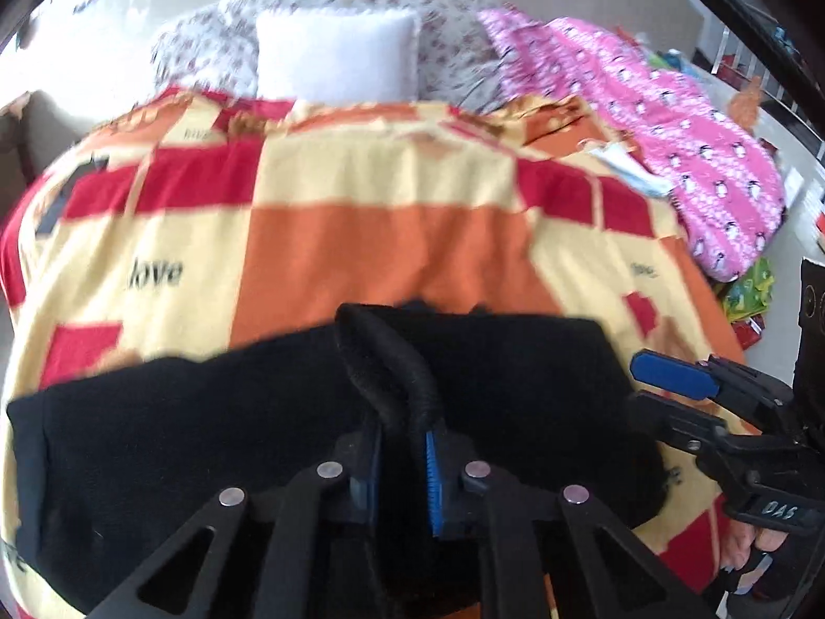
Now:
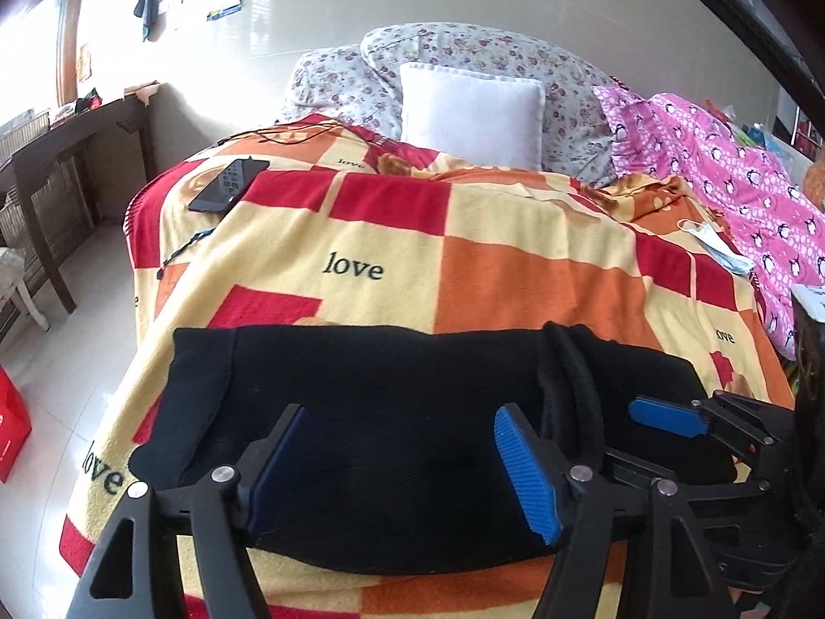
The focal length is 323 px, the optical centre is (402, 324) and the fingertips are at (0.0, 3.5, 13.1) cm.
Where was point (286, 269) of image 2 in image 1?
[95, 294]
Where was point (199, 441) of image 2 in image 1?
[39, 526]
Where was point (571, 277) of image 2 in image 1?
[420, 226]
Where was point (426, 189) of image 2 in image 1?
[234, 154]
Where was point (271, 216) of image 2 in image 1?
[83, 230]
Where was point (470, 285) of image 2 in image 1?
[280, 265]
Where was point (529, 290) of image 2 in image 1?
[359, 256]
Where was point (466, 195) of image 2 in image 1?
[280, 149]
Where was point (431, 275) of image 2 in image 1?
[234, 262]
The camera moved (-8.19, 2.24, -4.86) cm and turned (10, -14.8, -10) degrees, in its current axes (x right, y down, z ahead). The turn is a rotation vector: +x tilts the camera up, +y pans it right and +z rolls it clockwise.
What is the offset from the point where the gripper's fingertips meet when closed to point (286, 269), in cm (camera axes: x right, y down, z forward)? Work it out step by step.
Match in image 1: (95, 294)
Lens distortion: too large to triangulate
Estimated depth ≈ 27.7 cm
Right of the camera ≈ -10.5 cm
Down from the camera ≈ -4.9 cm
Offset = (right, down, depth) − fingertips = (-10.5, -4.9, 27.7) − (0.0, 3.5, 13.1) = (-10.5, -8.4, 14.6) cm
Between the fingers? no
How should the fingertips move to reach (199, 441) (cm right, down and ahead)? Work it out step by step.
Match in image 1: (39, 526)
Lens distortion: too large to triangulate
Estimated depth ≈ 13.3 cm
Right of the camera ≈ -10.3 cm
Down from the camera ≈ 6.0 cm
Offset = (right, down, depth) − fingertips = (-10.3, 6.0, 13.3) − (0.0, 3.5, 13.1) = (-10.3, 2.5, 0.2) cm
Between the fingers? no
